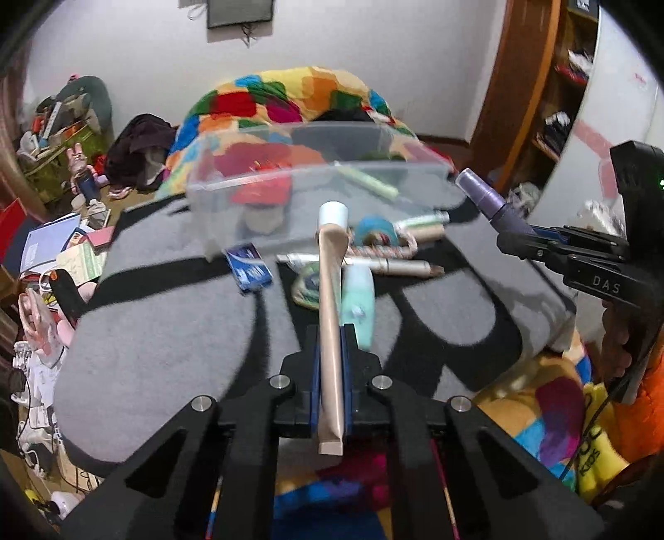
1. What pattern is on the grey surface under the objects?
Bold black shapes and stripes
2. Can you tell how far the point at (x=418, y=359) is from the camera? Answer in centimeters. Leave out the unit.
15.9
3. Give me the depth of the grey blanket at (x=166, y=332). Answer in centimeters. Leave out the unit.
15.6
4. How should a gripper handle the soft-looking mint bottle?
Grip its sides gently, without squeezing hard
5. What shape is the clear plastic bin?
The clear plastic bin is a rectangular box.
